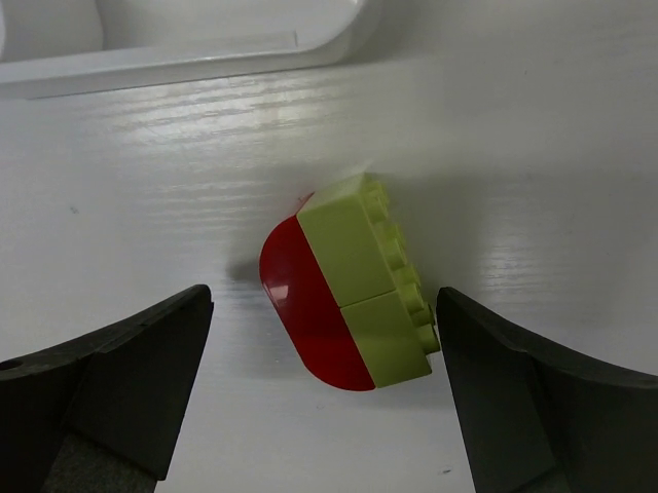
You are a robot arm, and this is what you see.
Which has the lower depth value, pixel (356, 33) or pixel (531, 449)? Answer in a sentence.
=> The nearer one is pixel (531, 449).
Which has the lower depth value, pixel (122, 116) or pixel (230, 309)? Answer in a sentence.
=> The nearer one is pixel (122, 116).
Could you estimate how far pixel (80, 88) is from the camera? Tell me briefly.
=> About 14.1 cm.
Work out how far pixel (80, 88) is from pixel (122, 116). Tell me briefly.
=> Estimated: 1.6 cm.
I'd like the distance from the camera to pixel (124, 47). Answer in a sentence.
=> The camera is 13.3 cm from pixel (124, 47).
